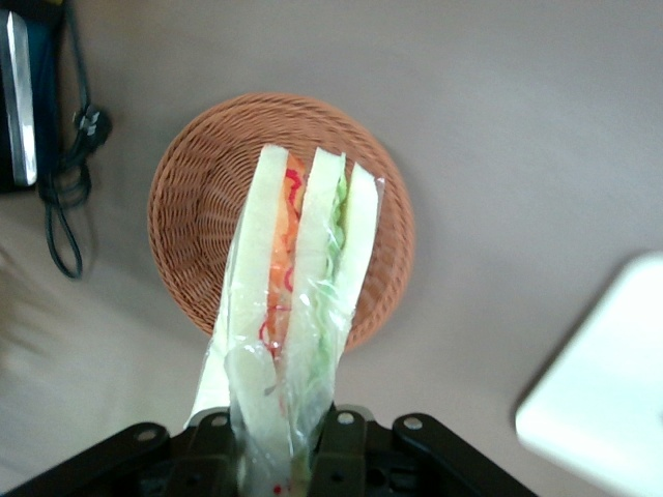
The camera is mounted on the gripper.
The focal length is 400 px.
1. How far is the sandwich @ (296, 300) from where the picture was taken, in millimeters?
119
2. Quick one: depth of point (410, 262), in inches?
16.4
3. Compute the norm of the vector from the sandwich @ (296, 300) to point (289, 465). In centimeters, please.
4.4
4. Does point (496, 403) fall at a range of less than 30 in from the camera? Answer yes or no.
yes
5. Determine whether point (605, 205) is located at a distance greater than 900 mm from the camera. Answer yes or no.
no
